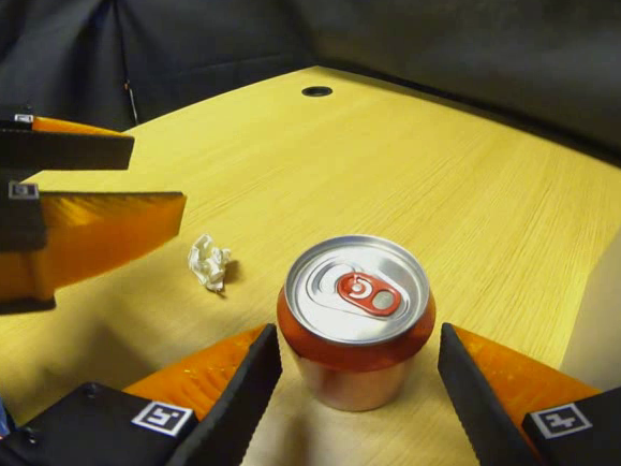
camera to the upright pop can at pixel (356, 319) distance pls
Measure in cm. 12.0 cm
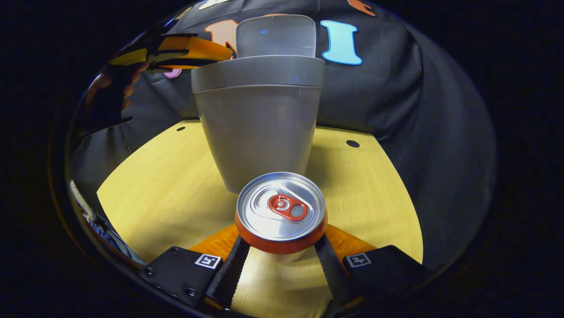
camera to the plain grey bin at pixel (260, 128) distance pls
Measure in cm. 18.4 cm
